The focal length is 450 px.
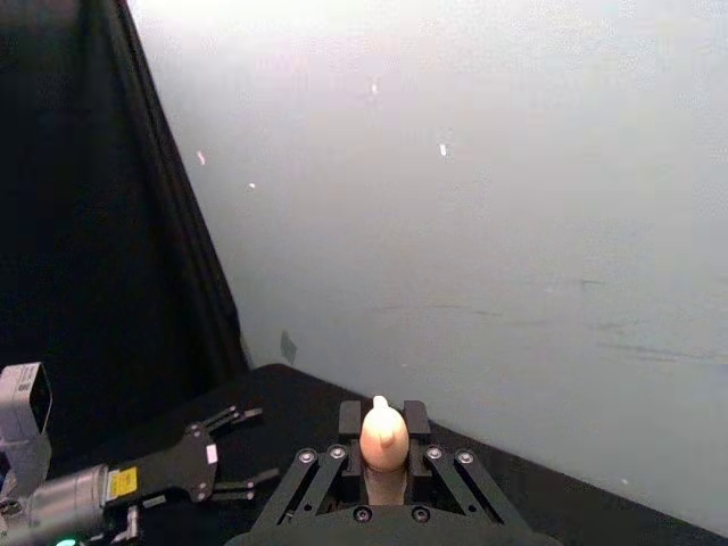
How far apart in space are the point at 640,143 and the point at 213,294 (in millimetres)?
879

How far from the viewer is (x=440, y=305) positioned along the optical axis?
21.29 inches

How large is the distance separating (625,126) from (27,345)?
3.298 feet

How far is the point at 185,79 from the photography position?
845mm

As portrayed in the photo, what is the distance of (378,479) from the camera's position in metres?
0.146

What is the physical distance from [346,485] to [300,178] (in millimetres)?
584

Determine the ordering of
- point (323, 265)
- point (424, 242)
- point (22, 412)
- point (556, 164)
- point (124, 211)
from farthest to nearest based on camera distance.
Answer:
point (124, 211) > point (323, 265) > point (424, 242) > point (556, 164) > point (22, 412)

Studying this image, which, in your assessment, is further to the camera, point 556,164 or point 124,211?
point 124,211

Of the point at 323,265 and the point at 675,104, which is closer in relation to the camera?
the point at 675,104

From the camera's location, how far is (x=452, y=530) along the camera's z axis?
9.4 cm

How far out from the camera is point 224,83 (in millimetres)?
745

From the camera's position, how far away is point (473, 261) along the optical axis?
48.1 cm

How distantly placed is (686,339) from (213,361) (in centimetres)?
90.0

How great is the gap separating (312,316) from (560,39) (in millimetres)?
562

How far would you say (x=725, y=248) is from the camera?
1.021 ft

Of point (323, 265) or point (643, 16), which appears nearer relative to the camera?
point (643, 16)

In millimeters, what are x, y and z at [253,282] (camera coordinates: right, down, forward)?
(-223, 19, 922)

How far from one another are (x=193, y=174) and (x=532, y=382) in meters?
0.800

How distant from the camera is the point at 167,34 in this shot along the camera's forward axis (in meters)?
0.840

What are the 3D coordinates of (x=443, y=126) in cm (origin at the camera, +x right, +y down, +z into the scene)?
(8.2, -14.9, 45.4)

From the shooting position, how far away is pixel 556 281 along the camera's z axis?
416 millimetres

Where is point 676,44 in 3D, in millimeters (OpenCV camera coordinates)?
(209, -152, 295)

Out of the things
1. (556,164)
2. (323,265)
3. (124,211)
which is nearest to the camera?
(556,164)
